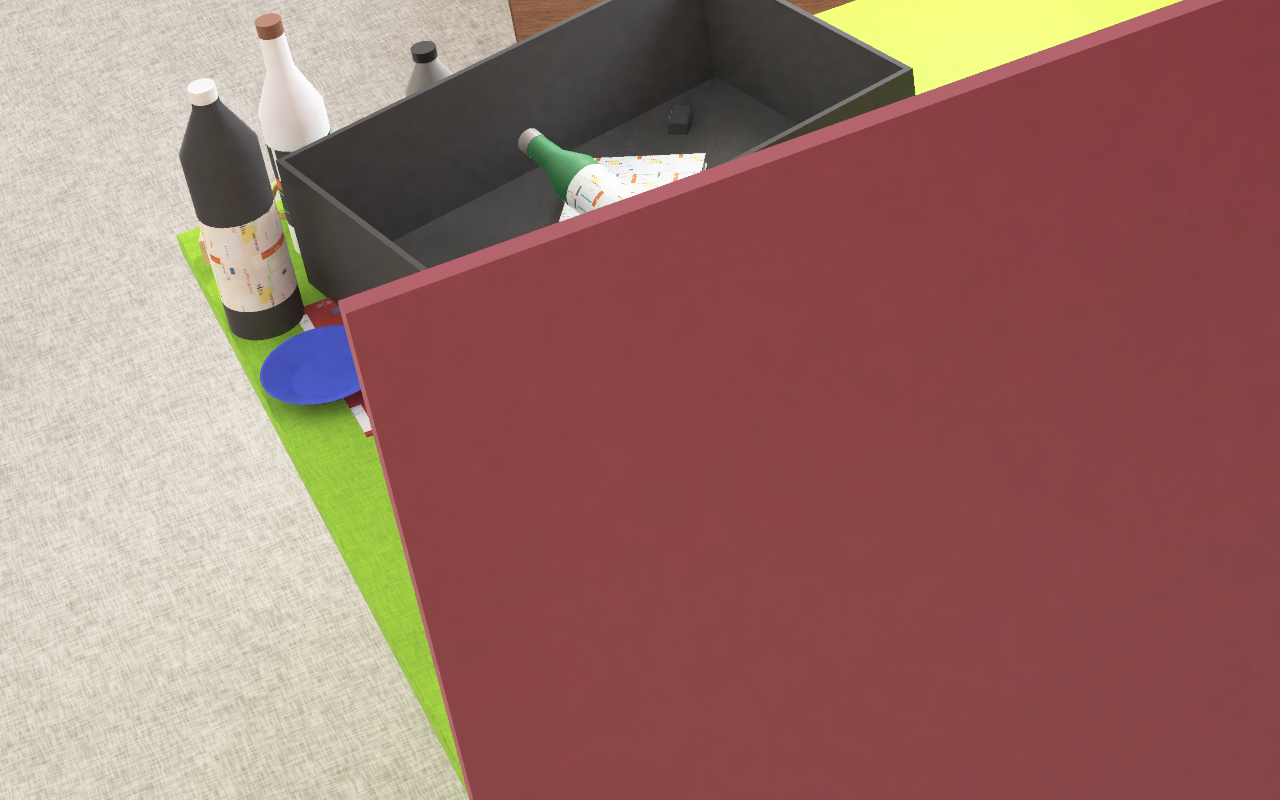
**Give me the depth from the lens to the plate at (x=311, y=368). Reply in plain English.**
Its depth is about 3.02 metres.

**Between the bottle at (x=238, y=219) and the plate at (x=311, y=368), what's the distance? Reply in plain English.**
It's about 0.18 metres.

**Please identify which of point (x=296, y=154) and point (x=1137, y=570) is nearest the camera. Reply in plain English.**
Point (x=1137, y=570) is nearer.

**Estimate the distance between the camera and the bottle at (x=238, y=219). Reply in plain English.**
2.99 metres.

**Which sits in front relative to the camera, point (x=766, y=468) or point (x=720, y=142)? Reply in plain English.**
point (x=766, y=468)

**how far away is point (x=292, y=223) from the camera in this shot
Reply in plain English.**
That's 3.19 metres.

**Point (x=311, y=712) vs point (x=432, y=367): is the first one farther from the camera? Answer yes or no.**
yes

